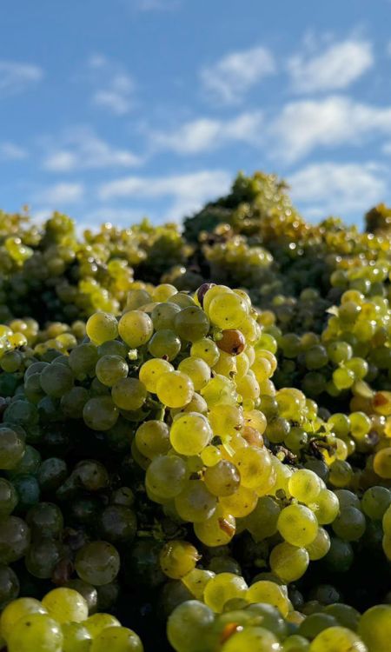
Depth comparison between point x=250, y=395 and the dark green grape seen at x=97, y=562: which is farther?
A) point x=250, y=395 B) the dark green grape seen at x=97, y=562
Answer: A) point x=250, y=395
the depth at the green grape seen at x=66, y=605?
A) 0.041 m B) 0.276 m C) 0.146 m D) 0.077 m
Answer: B) 0.276 m
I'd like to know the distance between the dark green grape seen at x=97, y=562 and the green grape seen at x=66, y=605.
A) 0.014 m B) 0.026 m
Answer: B) 0.026 m
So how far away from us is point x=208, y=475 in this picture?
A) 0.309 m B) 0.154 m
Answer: A) 0.309 m
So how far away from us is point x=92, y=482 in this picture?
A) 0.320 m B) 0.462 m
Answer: A) 0.320 m
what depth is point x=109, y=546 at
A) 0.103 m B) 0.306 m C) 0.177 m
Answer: B) 0.306 m
